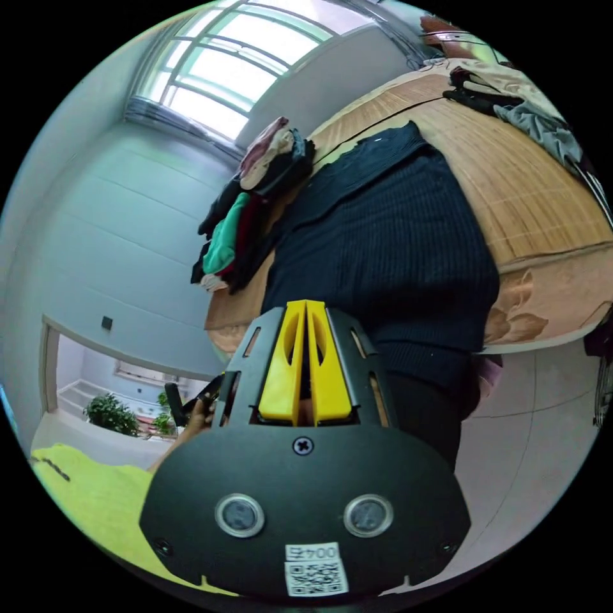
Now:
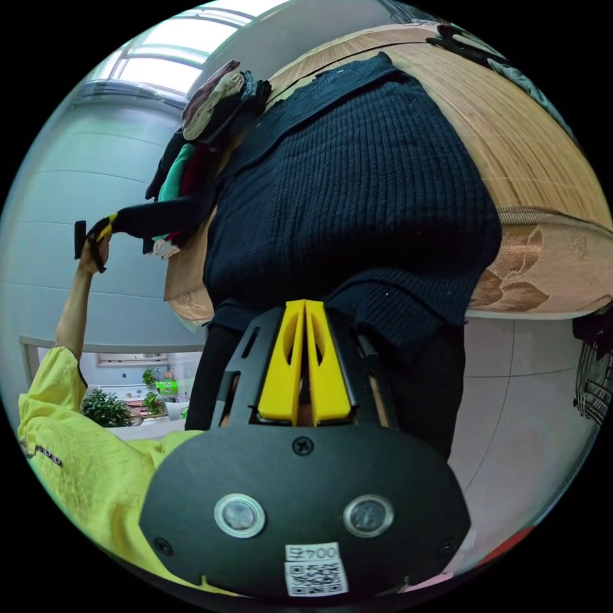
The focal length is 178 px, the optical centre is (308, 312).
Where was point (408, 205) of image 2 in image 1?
[438, 270]
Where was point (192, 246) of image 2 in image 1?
[245, 284]
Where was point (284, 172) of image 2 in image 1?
[344, 236]
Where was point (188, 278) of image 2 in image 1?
[238, 313]
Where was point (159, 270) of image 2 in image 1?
[201, 300]
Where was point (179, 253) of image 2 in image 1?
[227, 289]
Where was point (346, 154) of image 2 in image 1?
[393, 227]
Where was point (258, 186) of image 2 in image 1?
[319, 243]
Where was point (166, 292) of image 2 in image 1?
[207, 322]
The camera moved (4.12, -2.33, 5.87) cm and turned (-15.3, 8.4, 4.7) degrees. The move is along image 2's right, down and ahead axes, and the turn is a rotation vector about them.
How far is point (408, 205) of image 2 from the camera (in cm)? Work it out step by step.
In image 1: (438, 270)
Lens distortion: too large to triangulate
Estimated depth ≈ 11.0 cm
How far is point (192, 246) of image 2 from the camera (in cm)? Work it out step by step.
In image 1: (245, 284)
Lens distortion: too large to triangulate
Estimated depth ≈ 53.4 cm
